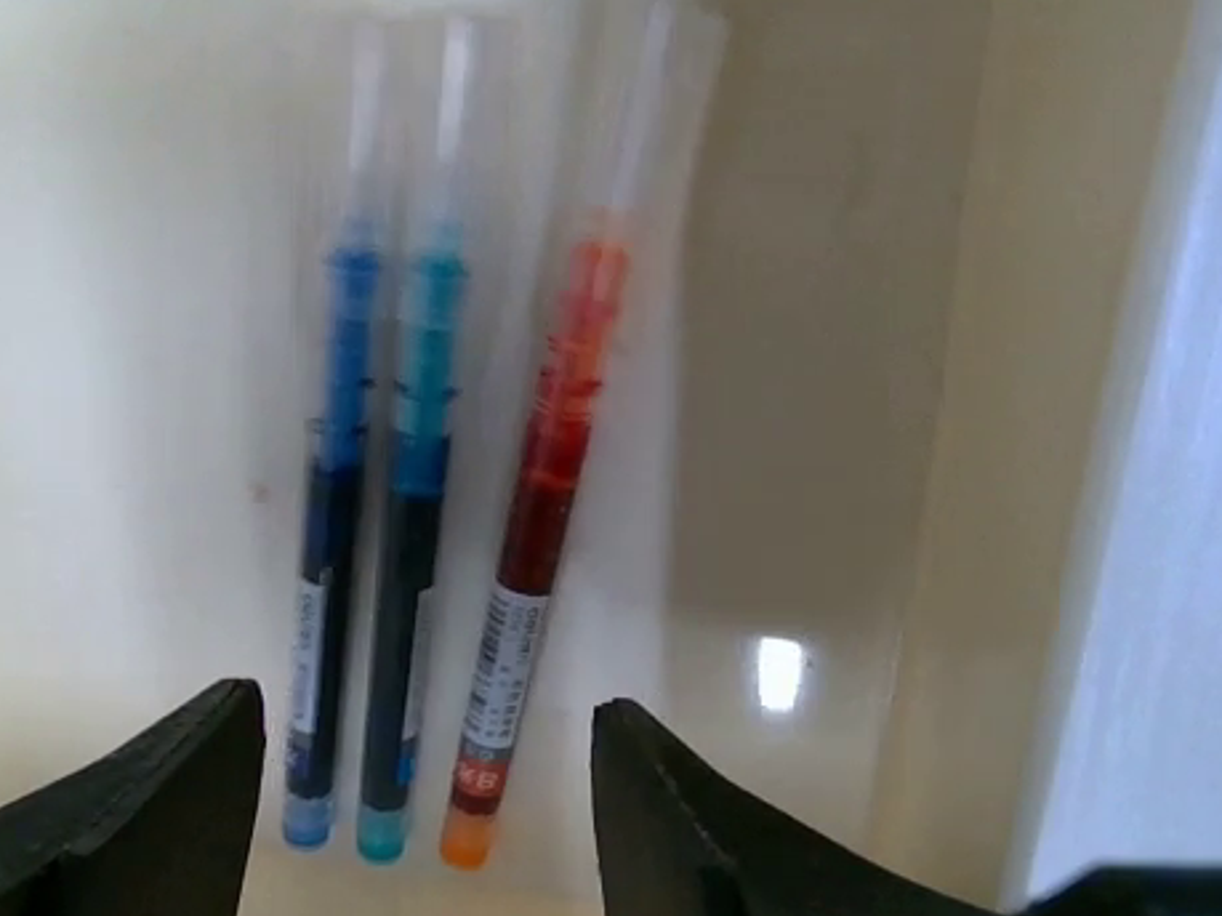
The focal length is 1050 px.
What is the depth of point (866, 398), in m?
0.149
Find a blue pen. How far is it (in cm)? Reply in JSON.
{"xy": [352, 267], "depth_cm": 15.8}
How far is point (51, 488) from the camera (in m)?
0.194
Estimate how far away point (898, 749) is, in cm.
17.2
